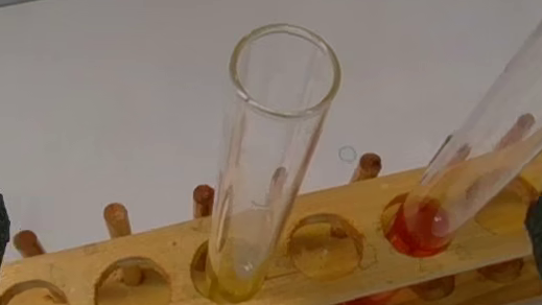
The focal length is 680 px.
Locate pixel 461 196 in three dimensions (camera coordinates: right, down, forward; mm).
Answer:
(50, 12, 183)

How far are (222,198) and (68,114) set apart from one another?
0.205 meters

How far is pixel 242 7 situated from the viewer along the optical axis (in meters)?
0.369

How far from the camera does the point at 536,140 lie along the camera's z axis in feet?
0.505

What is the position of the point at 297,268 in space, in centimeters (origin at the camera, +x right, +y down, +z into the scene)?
(0.8, 3.5, 20.2)

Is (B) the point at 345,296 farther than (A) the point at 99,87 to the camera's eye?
No

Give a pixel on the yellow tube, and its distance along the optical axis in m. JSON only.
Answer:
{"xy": [263, 164], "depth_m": 0.124}

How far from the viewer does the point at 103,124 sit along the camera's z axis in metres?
0.326

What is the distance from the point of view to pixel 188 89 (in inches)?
13.40

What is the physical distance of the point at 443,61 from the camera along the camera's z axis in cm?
35.9

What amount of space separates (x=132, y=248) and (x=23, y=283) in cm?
3.4

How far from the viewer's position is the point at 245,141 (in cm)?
12.0

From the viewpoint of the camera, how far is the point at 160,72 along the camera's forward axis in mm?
344

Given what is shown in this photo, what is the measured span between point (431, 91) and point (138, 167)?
15.0 centimetres

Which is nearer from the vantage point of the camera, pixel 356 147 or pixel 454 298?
pixel 454 298

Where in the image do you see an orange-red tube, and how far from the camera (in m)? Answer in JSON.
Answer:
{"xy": [514, 114], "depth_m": 0.151}

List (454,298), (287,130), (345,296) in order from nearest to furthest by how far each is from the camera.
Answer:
(287,130)
(345,296)
(454,298)

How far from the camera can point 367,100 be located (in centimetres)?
34.3

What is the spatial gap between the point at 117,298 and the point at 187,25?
197 millimetres
